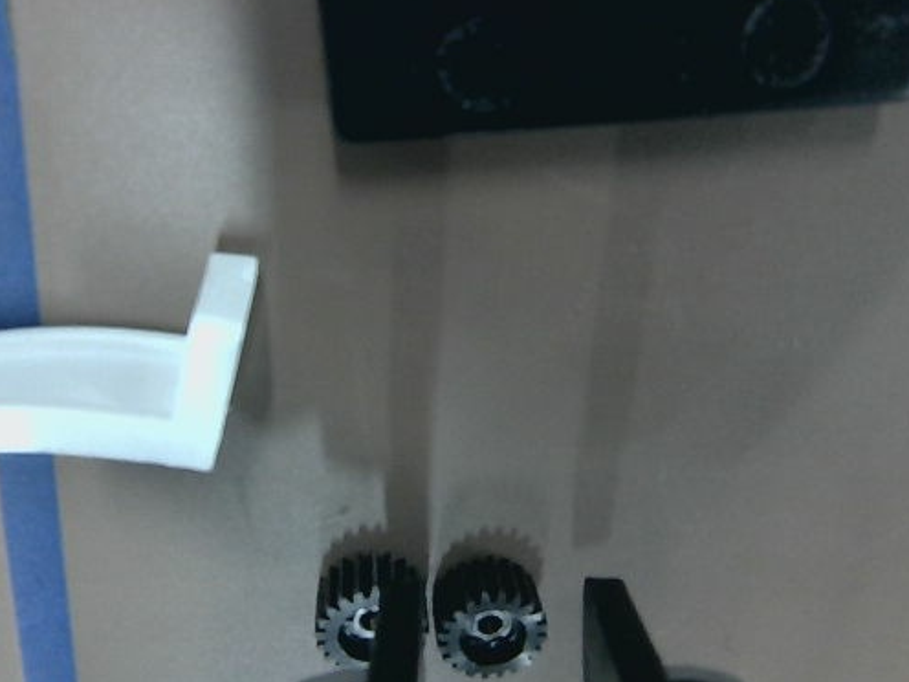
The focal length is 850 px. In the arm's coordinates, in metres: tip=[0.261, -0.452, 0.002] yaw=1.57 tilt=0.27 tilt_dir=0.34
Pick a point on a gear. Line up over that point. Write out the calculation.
Gear: pixel (488, 607)
Going straight down, the gripper lands at: (501, 620)
Error right in the picture ≈ -0.002 m
Error up in the picture ≈ 0.003 m
Picture right, in the arm's axes = (cos(yaw), sin(yaw)) = (cos(1.57), sin(1.57)) = (0.001, 1.000)
Picture up, in the arm's axes = (-sin(yaw), cos(yaw)) = (-1.000, 0.001)
Move = error right · picture right + error up · picture up = -0.002 · (0.001, 1.000) + 0.003 · (-1.000, 0.001) = (-0.003, -0.002) m
Goal = tip + move = (0.261, -0.452) + (-0.003, -0.002) = (0.258, -0.454) m
Distance to move = √((-0.003)² + (-0.002)²) = 0.004 m
Lined up to begin with (within 0.02 m)? 0.004 < 0.02, so yes
